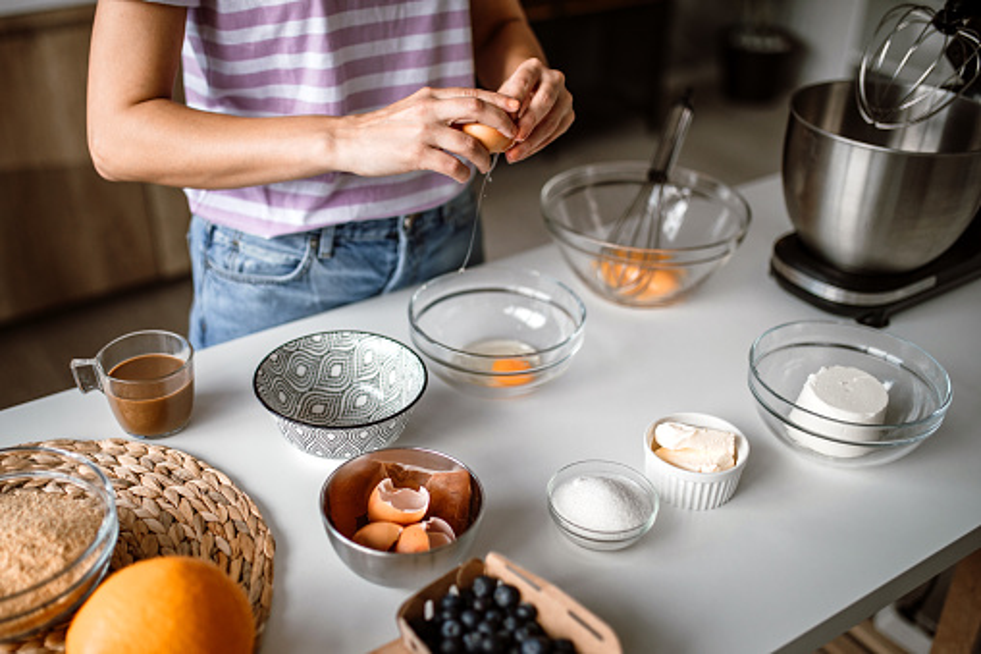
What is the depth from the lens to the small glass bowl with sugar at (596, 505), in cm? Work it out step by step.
Opposite edges: (547, 504), (659, 504)
Actual size across the line of sight ≈ 11.4 cm
Apparent size = 659 - 547 = 112 px
Focal length ≈ 870 px
Depth = focal length · actual size / apparent size = 870 · 11.4 / 112 = 88.6 cm
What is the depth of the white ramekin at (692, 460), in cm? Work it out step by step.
Opposite edges: (644, 454), (749, 454)
Actual size across the line of sight ≈ 11.2 cm
Apparent size = 749 - 644 = 105 px
Depth = focal length · actual size / apparent size = 870 · 11.2 / 105 = 92.8 cm
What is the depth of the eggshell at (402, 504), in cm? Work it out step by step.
Opposite edges: (367, 502), (429, 502)
Actual size across the line of sight ≈ 6.1 cm
Apparent size = 429 - 367 = 62 px
Depth = focal length · actual size / apparent size = 870 · 6.1 / 62 = 85.6 cm
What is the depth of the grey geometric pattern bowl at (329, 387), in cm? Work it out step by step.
Opposite edges: (253, 389), (426, 389)
Actual size across the line of sight ≈ 20.9 cm
Apparent size = 426 - 253 = 173 px
Depth = focal length · actual size / apparent size = 870 · 20.9 / 173 = 105.1 cm
